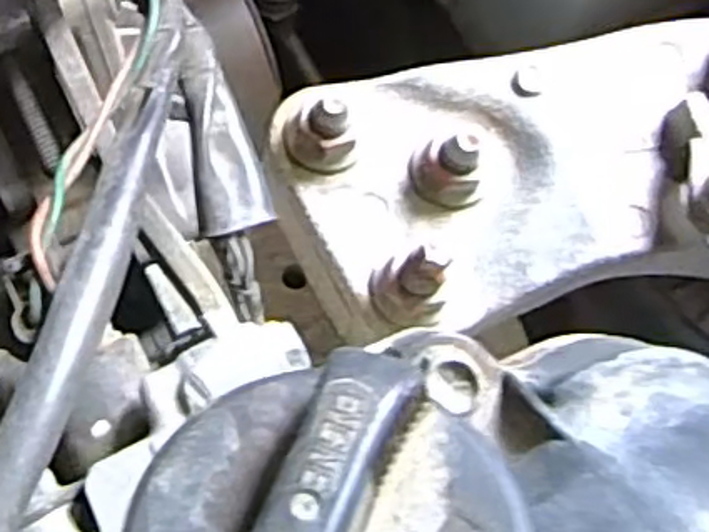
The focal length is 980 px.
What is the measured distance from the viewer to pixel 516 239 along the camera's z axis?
0.759 ft

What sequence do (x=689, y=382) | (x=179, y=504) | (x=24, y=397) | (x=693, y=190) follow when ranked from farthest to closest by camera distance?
(x=693, y=190) > (x=689, y=382) > (x=24, y=397) > (x=179, y=504)

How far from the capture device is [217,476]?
0.391ft

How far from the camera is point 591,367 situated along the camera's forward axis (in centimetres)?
16.7

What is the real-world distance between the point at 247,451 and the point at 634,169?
5.54 inches

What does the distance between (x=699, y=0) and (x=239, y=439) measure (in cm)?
31.4

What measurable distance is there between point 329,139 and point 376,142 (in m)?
0.015

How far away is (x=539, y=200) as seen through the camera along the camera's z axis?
0.764 ft

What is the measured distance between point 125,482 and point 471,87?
0.127 m

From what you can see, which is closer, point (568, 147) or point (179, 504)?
point (179, 504)

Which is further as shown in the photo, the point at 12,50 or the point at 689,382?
the point at 12,50

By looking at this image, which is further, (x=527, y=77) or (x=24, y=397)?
(x=527, y=77)

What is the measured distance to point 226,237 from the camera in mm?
190

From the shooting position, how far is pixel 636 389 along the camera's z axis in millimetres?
165

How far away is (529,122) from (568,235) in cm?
2.9

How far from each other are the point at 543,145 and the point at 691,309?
0.180 ft

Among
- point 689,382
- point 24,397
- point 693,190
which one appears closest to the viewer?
point 24,397

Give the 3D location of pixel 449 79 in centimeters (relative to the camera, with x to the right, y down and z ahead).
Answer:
(2.2, -4.4, 24.1)

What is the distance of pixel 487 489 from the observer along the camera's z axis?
11.7cm

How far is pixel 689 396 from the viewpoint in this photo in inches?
6.47

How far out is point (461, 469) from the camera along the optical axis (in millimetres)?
118

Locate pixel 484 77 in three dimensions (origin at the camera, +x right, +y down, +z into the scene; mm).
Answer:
(30, -44, 241)

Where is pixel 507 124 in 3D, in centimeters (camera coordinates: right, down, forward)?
(3.5, -3.3, 23.9)
